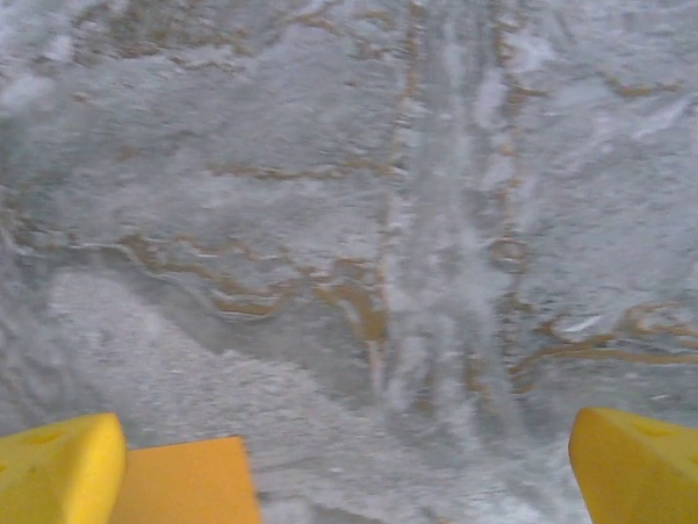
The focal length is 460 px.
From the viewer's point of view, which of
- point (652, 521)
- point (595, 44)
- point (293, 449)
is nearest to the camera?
point (652, 521)

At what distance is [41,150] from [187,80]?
0.297ft

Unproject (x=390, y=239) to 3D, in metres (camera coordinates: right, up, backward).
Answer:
(0.014, 0.007, -0.149)

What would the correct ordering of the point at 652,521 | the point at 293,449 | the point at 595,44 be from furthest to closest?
the point at 293,449 → the point at 595,44 → the point at 652,521

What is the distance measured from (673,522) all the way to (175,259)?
170 mm

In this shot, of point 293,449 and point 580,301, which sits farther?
point 293,449

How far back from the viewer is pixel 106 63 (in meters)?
0.195

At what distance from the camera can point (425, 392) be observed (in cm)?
14.5

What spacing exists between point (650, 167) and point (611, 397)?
0.064 meters

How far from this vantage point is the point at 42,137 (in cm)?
21.1

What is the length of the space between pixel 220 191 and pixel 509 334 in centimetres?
11.5

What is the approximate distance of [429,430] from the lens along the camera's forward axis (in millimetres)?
145

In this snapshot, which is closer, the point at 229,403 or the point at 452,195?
the point at 452,195

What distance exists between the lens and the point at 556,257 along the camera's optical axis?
130 millimetres

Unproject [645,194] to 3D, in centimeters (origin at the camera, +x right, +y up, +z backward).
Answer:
(8.0, 1.8, -12.2)

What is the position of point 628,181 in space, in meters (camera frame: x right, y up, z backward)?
(0.076, 0.022, -0.123)

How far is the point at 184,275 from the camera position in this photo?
181 millimetres

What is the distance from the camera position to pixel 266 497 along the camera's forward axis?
0.555 ft

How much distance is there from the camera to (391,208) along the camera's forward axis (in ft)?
0.486

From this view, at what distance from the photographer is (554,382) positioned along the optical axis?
131mm

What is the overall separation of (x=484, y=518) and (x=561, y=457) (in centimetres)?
3.1

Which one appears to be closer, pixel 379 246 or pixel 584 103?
pixel 584 103
